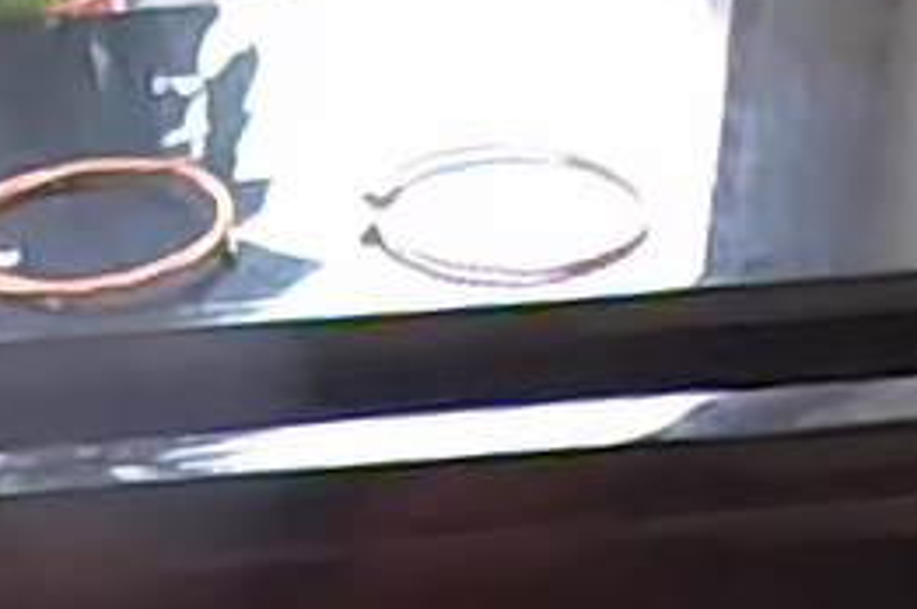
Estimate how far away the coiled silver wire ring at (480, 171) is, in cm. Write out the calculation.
Edge pixels: (363, 215), (649, 215)
True span ≈ 6.2 cm
Span in the image = 649 − 363 = 286 px
Focal length ≈ 2260 px
Distance from the camera = focal length × true span ÷ span in the image = 2260 × 6.2 ÷ 286 = 49.0 cm
